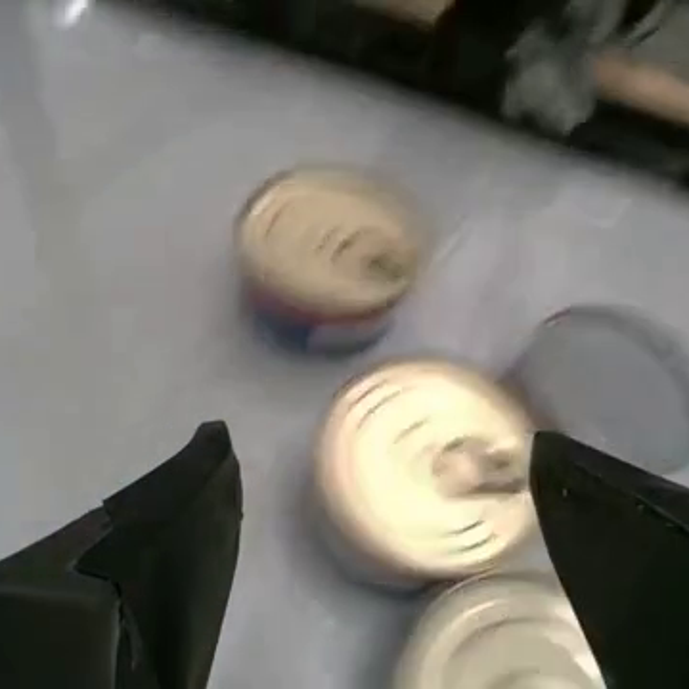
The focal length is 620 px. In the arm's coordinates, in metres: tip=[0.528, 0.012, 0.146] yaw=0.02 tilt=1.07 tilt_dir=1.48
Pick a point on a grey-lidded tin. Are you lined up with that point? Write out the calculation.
Grey-lidded tin: at (328, 222)
Going straight down, the gripper lands at: (281, 654)
Gap right in the picture ~ 0.004 m
Gap up in the picture ~ 0.172 m
Picture right, in the arm's axes = (cos(yaw), sin(yaw)) = (cos(0.02), sin(0.02)) = (1.000, 0.020)
Picture up, in the arm's axes = (-sin(yaw), cos(yaw)) = (-0.020, 1.000)
Move = gap right * picture right + gap up * picture up = 0.004 * (1.000, 0.020) + 0.172 * (-0.020, 1.000) = (0.001, 0.172) m
Goal = tip + move = (0.528, 0.012) + (0.001, 0.172) = (0.529, 0.184) m
Distance to move = sqrt(0.001**2 + 0.172**2) = 0.172 m
Lined up (within 0.02 m)? 0.172 >= 0.02, so no
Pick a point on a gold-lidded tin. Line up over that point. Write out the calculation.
Gold-lidded tin: at (425, 429)
Going straight down, the gripper lands at: (281, 654)
Gap right in the picture ~ 0.043 m
Gap up in the picture ~ 0.068 m
Picture right, in the arm's axes = (cos(yaw), sin(yaw)) = (cos(0.02), sin(0.02)) = (1.000, 0.020)
Picture up, in the arm's axes = (-sin(yaw), cos(yaw)) = (-0.020, 1.000)
Move = gap right * picture right + gap up * picture up = 0.043 * (1.000, 0.020) + 0.068 * (-0.020, 1.000) = (0.042, 0.069) m
Goal = tip + move = (0.528, 0.012) + (0.042, 0.069) = (0.570, 0.081) m
Distance to move = sqrt(0.042**2 + 0.069**2) = 0.081 m
Already lined up (within 0.02 m)? 0.081 >= 0.02, so no
